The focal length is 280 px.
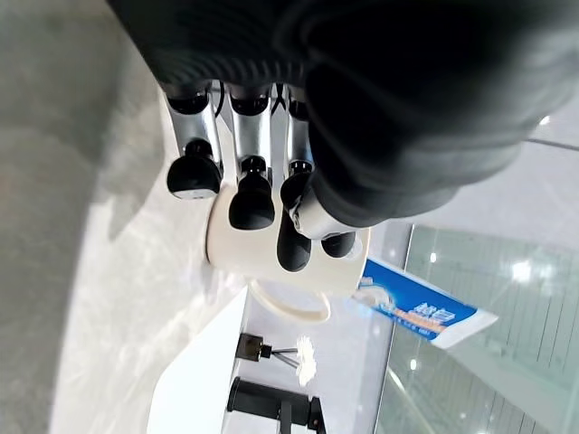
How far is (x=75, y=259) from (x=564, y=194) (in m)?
0.80

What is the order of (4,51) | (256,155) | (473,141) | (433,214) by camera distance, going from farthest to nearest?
(433,214), (256,155), (4,51), (473,141)

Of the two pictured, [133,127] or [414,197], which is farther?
[133,127]

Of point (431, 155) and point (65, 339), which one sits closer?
point (431, 155)

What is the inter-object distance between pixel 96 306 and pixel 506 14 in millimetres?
158

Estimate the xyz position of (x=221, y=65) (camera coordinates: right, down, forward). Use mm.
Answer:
(-19, -43, 73)

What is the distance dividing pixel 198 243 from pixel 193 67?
0.17 m

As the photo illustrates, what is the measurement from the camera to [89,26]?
3.92 inches

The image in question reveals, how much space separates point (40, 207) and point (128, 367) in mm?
107

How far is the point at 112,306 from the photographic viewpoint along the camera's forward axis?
0.14m

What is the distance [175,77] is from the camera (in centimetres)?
8.3

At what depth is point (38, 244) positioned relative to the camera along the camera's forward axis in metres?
0.10

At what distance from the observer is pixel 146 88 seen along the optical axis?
13.5cm

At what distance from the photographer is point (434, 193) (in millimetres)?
66

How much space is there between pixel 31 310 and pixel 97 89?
84mm

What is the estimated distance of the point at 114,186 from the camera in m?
0.12

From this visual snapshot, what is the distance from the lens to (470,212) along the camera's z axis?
610mm

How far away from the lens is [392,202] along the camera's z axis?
6.9 centimetres

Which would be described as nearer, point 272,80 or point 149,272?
point 272,80

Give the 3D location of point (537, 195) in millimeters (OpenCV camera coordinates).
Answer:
(509, -78, 589)

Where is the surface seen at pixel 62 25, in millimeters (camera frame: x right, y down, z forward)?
(-74, -66, 90)

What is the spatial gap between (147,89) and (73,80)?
4.1 cm

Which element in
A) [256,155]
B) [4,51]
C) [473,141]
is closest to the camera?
[473,141]
